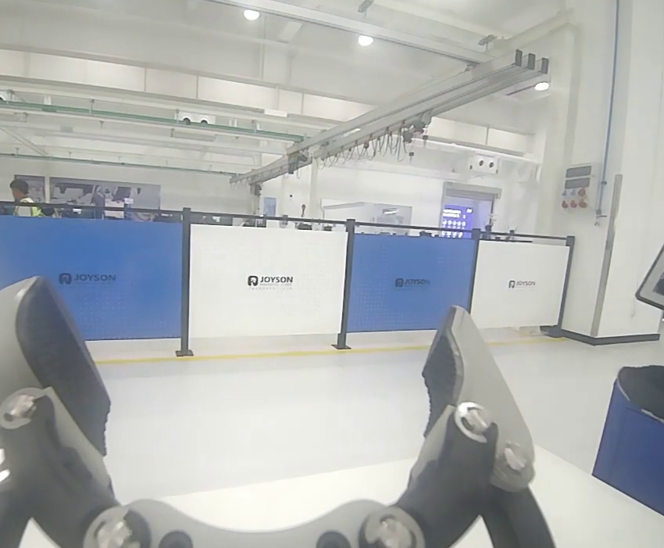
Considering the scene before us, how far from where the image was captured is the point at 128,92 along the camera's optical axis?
4761 mm

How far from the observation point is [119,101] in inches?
186.48

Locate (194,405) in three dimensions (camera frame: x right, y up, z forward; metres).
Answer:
(-0.822, -0.800, 2.138)

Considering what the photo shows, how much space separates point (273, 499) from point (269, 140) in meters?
5.987

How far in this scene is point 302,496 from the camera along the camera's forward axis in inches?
21.18

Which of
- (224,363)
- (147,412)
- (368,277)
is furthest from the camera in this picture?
(368,277)

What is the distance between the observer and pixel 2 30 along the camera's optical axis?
3761 millimetres

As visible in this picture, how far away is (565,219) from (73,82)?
6.311 m

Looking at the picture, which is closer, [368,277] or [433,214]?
[368,277]

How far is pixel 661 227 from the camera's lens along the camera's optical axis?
4.406m

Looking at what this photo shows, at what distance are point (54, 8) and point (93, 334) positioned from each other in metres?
4.221

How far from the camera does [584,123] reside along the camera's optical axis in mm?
4396

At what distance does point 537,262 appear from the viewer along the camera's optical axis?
14.765ft

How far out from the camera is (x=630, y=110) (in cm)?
407.7

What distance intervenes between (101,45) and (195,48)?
3.915 ft

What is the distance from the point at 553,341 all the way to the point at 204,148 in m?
5.208

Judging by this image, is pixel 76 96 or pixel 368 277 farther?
pixel 76 96

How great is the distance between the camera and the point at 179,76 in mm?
5134

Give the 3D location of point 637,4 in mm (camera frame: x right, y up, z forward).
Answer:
(3003, 2633, 3951)

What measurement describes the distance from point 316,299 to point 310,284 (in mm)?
155

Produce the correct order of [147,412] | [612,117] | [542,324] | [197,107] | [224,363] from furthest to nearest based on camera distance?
[197,107] > [542,324] > [612,117] > [224,363] > [147,412]

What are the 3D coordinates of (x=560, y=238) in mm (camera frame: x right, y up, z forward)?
(2545, 396, 4652)

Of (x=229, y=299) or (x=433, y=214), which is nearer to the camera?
(x=229, y=299)
